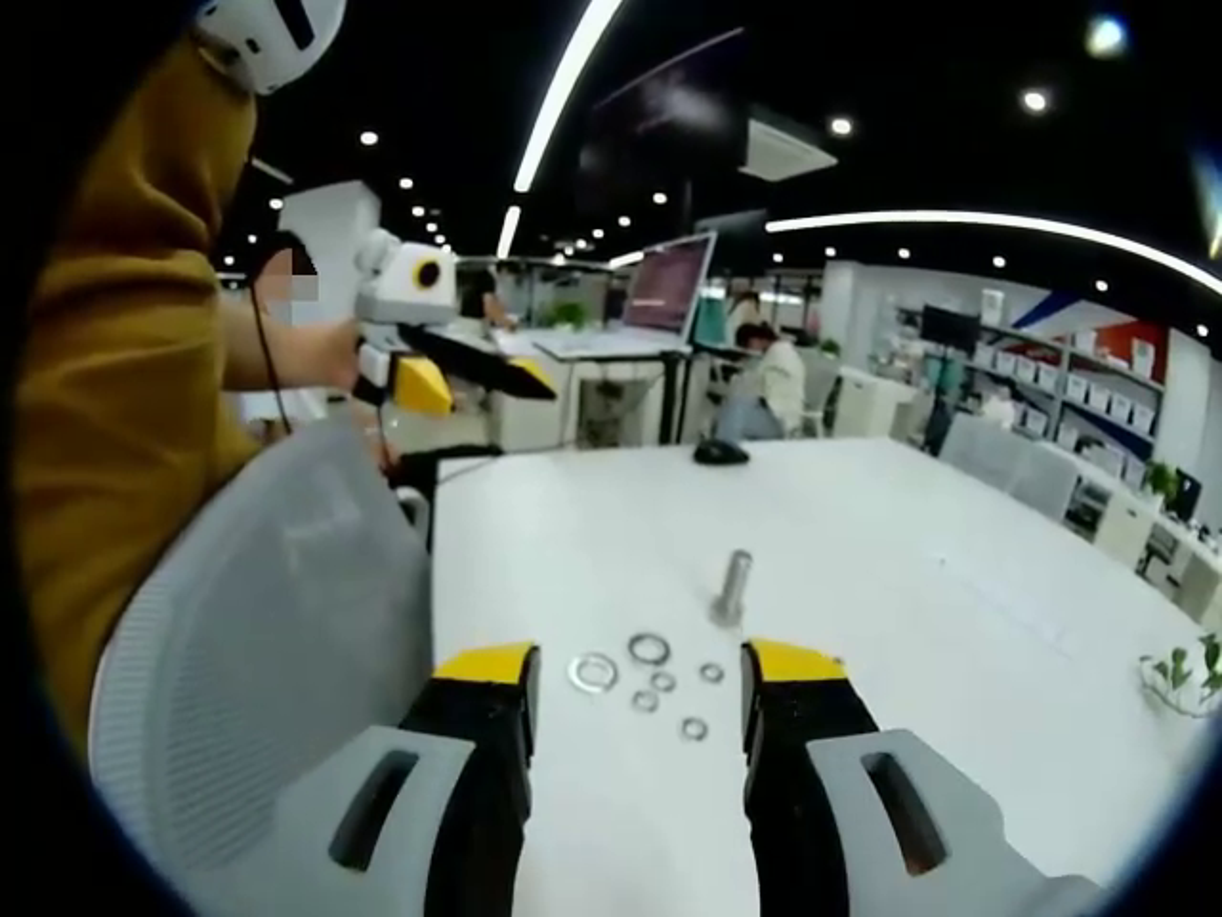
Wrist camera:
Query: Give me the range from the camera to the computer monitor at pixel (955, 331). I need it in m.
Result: 1.867 m
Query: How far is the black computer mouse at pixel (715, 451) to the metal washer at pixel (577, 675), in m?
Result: 0.489 m
